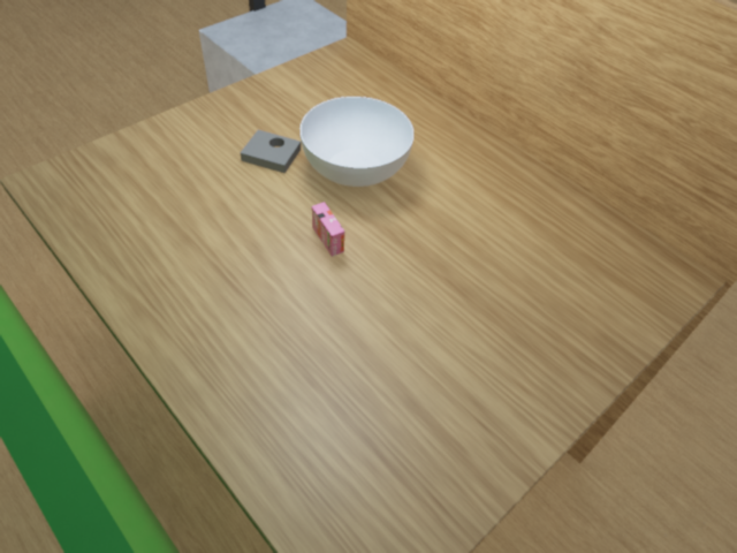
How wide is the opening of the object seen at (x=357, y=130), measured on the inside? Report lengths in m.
0.225
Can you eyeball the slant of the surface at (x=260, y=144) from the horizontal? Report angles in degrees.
0
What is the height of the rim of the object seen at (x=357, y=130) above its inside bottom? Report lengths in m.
0.094
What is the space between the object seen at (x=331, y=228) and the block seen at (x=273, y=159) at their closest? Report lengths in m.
0.166
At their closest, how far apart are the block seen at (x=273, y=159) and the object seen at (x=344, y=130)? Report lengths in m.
0.035
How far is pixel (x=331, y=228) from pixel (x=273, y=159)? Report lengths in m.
0.262
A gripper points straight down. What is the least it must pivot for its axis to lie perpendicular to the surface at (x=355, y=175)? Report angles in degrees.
81
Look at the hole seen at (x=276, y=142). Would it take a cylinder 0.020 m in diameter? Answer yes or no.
yes
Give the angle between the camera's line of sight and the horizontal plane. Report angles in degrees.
51
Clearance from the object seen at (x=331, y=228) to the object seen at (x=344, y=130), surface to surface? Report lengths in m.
0.067
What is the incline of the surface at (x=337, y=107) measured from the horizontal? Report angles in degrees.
83
